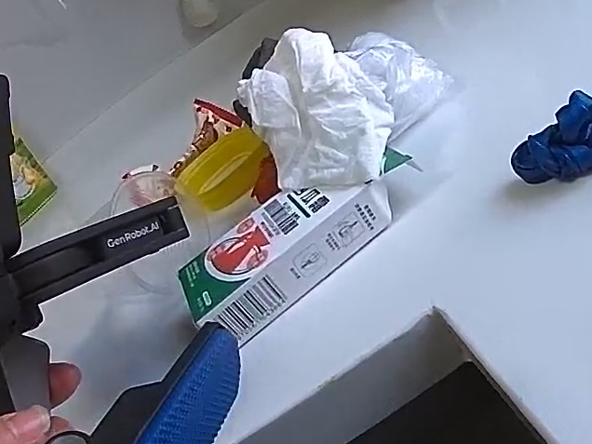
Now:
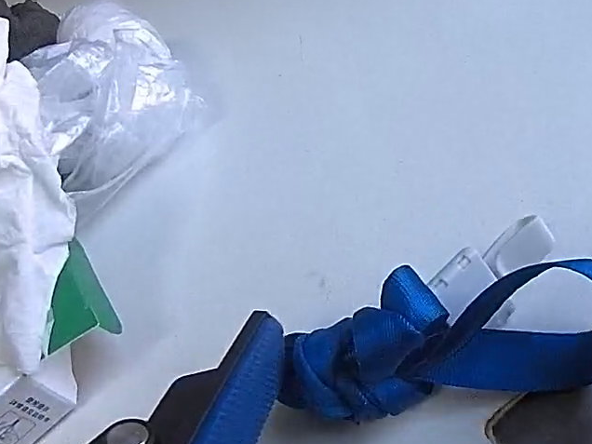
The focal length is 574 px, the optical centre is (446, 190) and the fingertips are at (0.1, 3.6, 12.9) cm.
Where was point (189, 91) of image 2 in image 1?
[442, 73]
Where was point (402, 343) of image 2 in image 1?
[581, 115]
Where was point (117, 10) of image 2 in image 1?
[385, 37]
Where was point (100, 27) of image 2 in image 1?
[380, 42]
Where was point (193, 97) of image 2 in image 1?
[445, 76]
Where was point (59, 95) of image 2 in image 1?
[368, 69]
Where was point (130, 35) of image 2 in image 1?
[400, 45]
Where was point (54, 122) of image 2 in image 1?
[369, 79]
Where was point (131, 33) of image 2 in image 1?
[400, 45]
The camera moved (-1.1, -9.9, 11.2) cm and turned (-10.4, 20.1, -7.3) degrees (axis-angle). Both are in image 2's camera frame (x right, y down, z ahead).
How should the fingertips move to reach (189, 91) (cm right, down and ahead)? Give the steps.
In image 1: (442, 73)
Lens distortion: large, but it has little effect on this depth
Corrected for the turn = (442, 73) rotated by (10.4, -20.1, 7.3) degrees = (250, -67)
Disparity in y = -67 - 91 = -158 px
Pixels from centre = -67 - 190 = -257 px
Depth = (focal length × move down - pixels from centre × move ahead) / disparity = (574 × (-9.9) - (-257) × 11.2) / (-158) = (-5682.6 - (-2878.4)) / (-158) = -2804.2 / (-158) = 17.7 cm
Right of the camera ≈ -8.6 cm
Down from the camera ≈ -3.3 cm
Offset = (right, down, depth) - fingertips = (-8.6, -3.3, 17.7) - (0.1, 3.6, 12.9) = (-8.7, -6.9, 4.8) cm
Would the fingertips close on that exact spot? no
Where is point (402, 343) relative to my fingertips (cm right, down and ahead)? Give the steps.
In image 1: (581, 115)
Lens distortion: small
Corrected for the turn = (581, 115) rotated by (10.4, -20.1, 7.3) degrees = (394, 13)
Disparity in y = 13 - 343 = -330 px
Pixels from centre = 13 - 190 = -177 px
Depth = (focal length × move down - pixels from centre × move ahead) / disparity = (574 × (-9.9) - (-177) × 11.2) / (-330) = (-5682.6 - (-1982.4)) / (-330) = -3700.2 / (-330) = 11.2 cm
Right of the camera = (x - centre x) × depth / focal length = (402 - 446) × 11.2 / 574 = -0.9 cm
Down from the camera = (y - centre y) × depth / focal length = (343 - 190) × 11.2 / 574 = 3.0 cm
Offset = (right, down, depth) - fingertips = (-0.9, 3.0, 11.2) - (0.1, 3.6, 12.9) = (-1.0, -0.6, -1.7) cm
Would the fingertips close on that exact spot? yes
